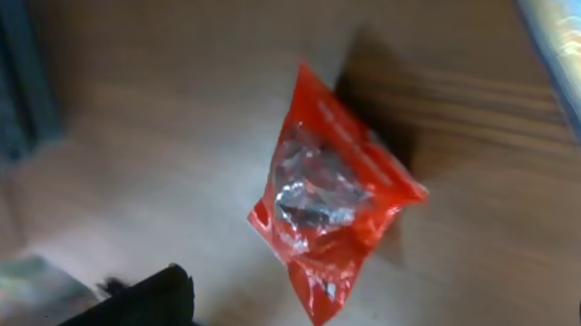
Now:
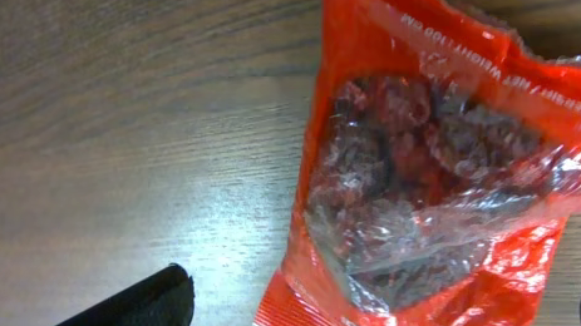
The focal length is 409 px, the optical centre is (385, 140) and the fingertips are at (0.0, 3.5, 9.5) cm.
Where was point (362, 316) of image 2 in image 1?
[281, 225]
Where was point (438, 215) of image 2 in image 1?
[316, 190]
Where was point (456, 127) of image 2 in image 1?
[324, 156]
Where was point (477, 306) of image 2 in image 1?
[339, 241]
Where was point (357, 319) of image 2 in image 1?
[280, 226]
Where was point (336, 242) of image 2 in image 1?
[278, 187]
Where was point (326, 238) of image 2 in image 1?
[276, 185]
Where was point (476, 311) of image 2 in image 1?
[337, 243]
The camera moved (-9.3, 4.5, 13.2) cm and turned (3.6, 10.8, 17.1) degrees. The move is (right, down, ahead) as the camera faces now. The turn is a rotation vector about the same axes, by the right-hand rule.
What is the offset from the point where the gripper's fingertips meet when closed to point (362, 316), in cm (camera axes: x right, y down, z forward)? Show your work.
Match in image 1: (281, 225)
Lens distortion: small
With the camera's turn undone = (281, 225) rotated by (-3.6, -10.8, -17.1) degrees = (229, 299)
Shift in x = 229 - 362 = -133 px
Pixels from centre = 229 - 385 = -156 px
Depth = (focal length * move right - pixels from centre * move ahead) / shift = (409 * (-9.3) - (-156) * 13.2) / (-133) = (-3803.7 - (-2059.2)) / (-133) = -1744.5 / (-133) = 13.1 cm
Right of the camera = (x - centre x) * depth / focal length = (362 - 385) * 13.1 / 409 = -0.7 cm
Down from the camera = (y - centre y) * depth / focal length = (316 - 140) * 13.1 / 409 = 5.6 cm
From the fingertips = (right, down, depth) - fingertips = (-0.7, 5.6, 13.1) - (0.0, 3.5, 9.5) = (-0.7, 2.1, 3.6) cm
Between the fingers? no
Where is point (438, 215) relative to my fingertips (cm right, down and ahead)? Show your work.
Match in image 1: (316, 190)
Lens distortion: small
With the camera's turn undone = (316, 190) rotated by (-3.6, -10.8, -17.1) degrees = (256, 250)
Shift in x = 256 - 438 = -182 px
Pixels from centre = 256 - 385 = -129 px
Depth = (focal length * move right - pixels from centre * move ahead) / shift = (409 * (-9.3) - (-129) * 13.2) / (-182) = (-3803.7 - (-1702.8)) / (-182) = -2100.9 / (-182) = 11.5 cm
Right of the camera = (x - centre x) * depth / focal length = (438 - 385) * 11.5 / 409 = 1.5 cm
Down from the camera = (y - centre y) * depth / focal length = (215 - 140) * 11.5 / 409 = 2.1 cm
From the fingertips = (right, down, depth) - fingertips = (1.5, 2.1, 11.5) - (0.0, 3.5, 9.5) = (1.5, -1.4, 2.0) cm
Between the fingers? no
